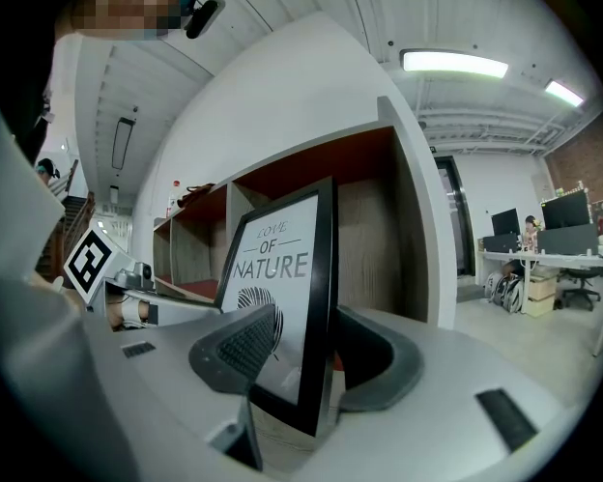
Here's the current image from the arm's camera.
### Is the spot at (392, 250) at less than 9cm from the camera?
no

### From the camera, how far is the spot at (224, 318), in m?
0.08m

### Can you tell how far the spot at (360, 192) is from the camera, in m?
0.26m

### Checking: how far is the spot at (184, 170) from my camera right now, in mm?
610mm

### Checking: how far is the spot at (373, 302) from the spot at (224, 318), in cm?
25cm

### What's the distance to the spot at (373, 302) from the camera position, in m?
0.24m

